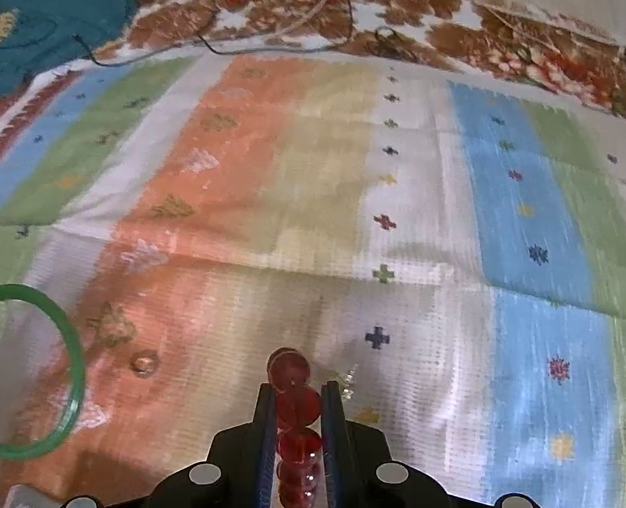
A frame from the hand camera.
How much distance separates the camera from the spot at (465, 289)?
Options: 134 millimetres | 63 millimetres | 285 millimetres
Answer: 285 millimetres
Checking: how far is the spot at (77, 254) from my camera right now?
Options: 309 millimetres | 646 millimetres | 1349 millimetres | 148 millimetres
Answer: 309 millimetres
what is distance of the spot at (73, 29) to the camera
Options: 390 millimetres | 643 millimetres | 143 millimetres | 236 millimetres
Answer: 643 millimetres
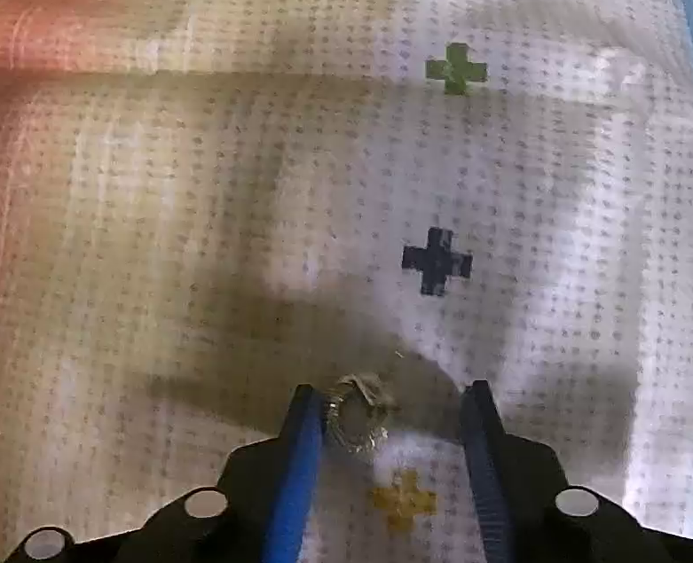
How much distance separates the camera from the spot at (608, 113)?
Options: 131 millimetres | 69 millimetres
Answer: 131 millimetres
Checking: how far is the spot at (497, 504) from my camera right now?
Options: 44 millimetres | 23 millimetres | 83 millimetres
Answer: 83 millimetres
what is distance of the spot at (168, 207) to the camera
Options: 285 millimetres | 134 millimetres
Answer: 134 millimetres
